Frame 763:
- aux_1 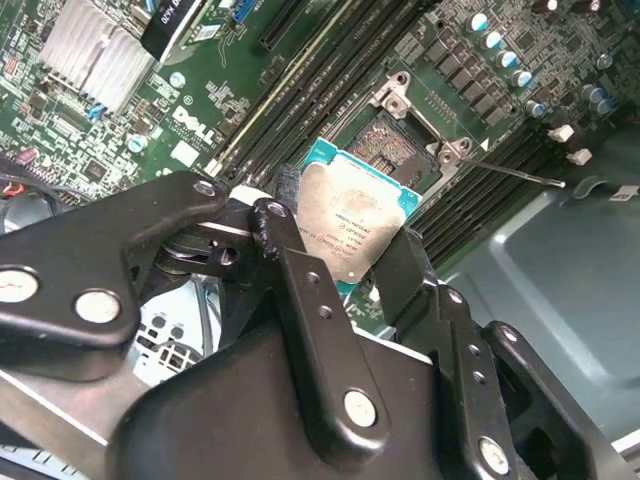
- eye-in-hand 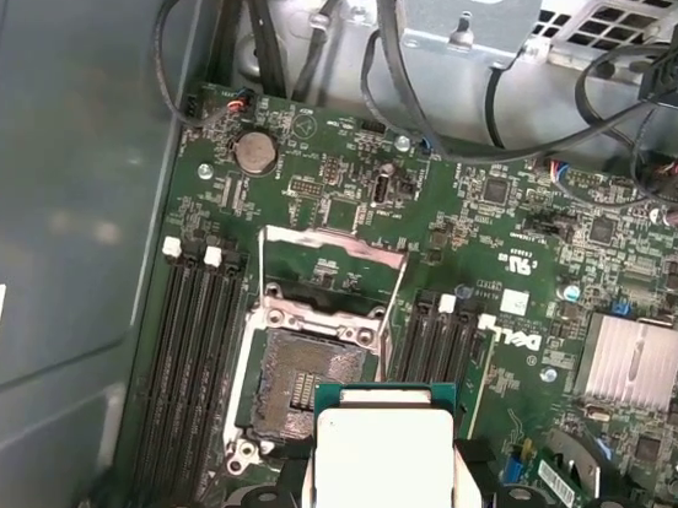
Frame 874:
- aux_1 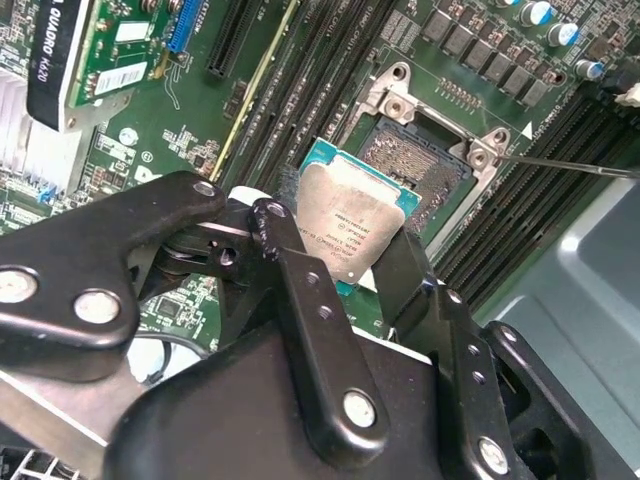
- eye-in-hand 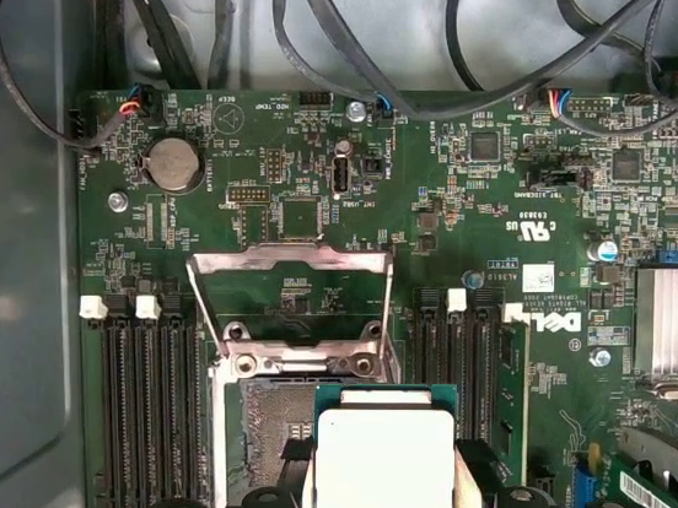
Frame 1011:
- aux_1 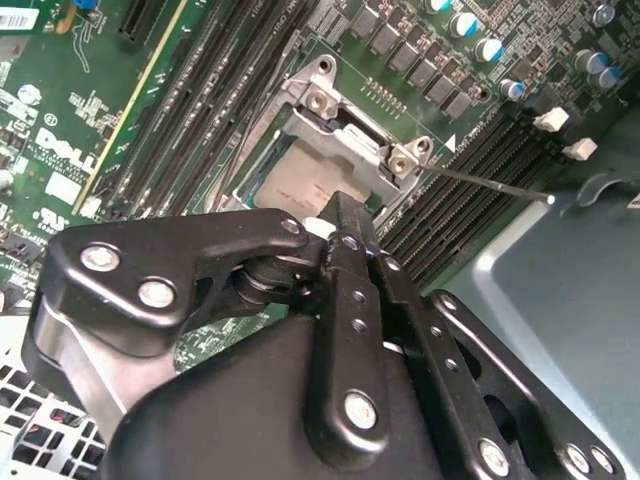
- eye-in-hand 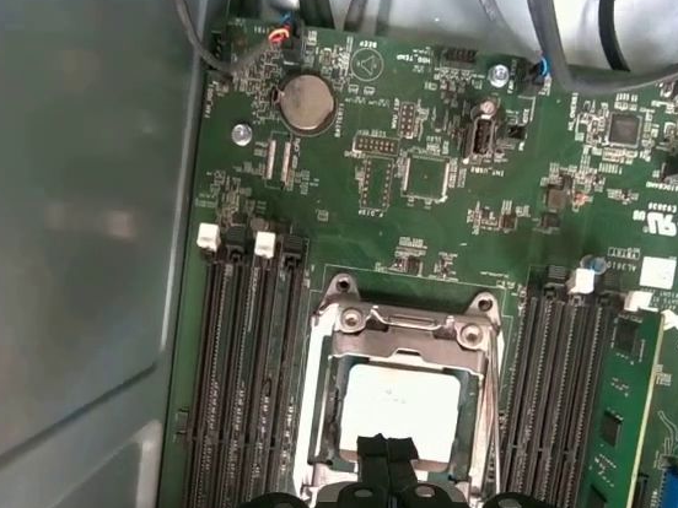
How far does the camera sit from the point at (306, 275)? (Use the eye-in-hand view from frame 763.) 25.4 centimetres
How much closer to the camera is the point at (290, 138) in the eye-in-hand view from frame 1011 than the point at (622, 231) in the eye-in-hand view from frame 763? 5.5 centimetres
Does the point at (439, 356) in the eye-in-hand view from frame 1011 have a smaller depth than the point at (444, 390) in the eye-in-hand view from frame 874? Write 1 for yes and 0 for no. 0
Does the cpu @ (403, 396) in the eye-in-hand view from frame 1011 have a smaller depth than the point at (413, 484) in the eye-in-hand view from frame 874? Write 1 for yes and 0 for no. 0
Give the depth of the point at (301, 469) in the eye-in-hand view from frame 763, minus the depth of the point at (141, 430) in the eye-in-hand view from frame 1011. -6.0 centimetres
